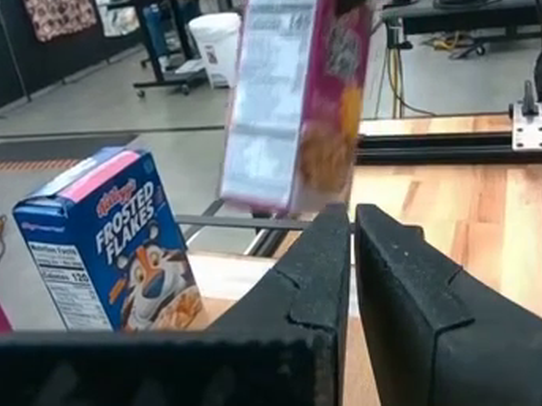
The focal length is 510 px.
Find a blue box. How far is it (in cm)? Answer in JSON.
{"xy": [98, 226], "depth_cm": 27.3}
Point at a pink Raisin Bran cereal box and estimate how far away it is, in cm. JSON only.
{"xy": [305, 45], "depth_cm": 23.7}
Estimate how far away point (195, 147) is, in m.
3.366
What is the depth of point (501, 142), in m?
0.788
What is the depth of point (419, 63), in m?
4.220
